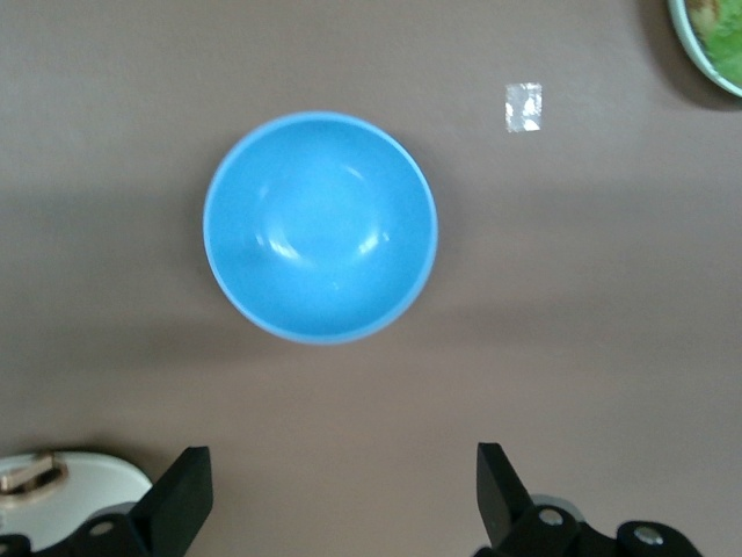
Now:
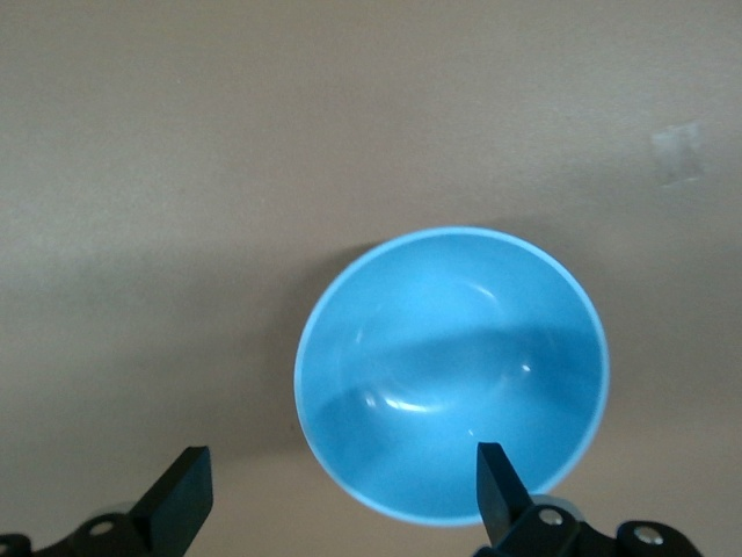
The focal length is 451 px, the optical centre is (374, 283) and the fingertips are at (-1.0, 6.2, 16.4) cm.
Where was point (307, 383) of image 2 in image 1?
[215, 224]
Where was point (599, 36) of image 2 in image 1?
[482, 2]
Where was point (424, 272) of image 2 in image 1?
[317, 150]
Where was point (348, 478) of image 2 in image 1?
[240, 299]
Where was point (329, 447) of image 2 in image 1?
[228, 273]
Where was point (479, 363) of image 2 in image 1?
[347, 233]
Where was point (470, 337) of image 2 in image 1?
[343, 210]
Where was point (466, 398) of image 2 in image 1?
[334, 259]
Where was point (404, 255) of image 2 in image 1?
[302, 131]
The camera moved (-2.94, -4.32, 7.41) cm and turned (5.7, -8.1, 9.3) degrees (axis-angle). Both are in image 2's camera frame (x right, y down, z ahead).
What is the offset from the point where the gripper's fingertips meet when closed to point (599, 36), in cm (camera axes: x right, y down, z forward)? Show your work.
Same point in image 1: (482, 2)
Lens distortion: small
Corrected for the turn = (482, 2) rotated by (-5.7, 8.1, -9.3) degrees = (500, 34)
Shift in x = 500 − 599 = -99 px
Pixels from centre = 500 − 374 = 126 px
Depth = (focal length × move right − pixels from centre × move ahead) ÷ shift = (451 × (-2.94) − 126 × 7.41) ÷ (-99) = (-1325.94 − 933.66) ÷ (-99) = -2259.6 ÷ (-99) = 22.8 cm
Right of the camera ≈ 11.5 cm
Down from the camera ≈ -12.6 cm
From the fingertips = (right, down, depth) − fingertips = (11.5, -12.6, 22.8) − (-1.0, 6.2, 16.4) = (12.5, -18.8, 6.4) cm
Between the fingers? no
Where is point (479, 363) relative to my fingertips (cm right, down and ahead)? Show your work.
Same point in image 1: (347, 233)
Lens distortion: small
Corrected for the turn = (347, 233) rotated by (-5.7, 8.1, -9.3) degrees = (407, 278)
Shift in y = 278 − 363 = -85 px
Pixels from centre = 278 − 283 = -5 px
Depth = (focal length × move down − pixels from centre × move ahead) ÷ shift = (451 × (-4.32) − (-5) × 7.41) ÷ (-85) = (-1948.32 − (-37.05)) ÷ (-85) = -1911.27 ÷ (-85) = 22.5 cm
Right of the camera = (x − centre x) × depth ÷ focal length = (479 − 374) × 22.5 ÷ 451 = 5.2 cm
Down from the camera = (y − centre y) × depth ÷ focal length = (363 − 283) × 22.5 ÷ 451 = 4.0 cm
From the fingertips = (right, down, depth) − fingertips = (5.2, 4.0, 22.5) − (-1.0, 6.2, 16.4) = (6.2, -2.2, 6.1) cm
Between the fingers? no
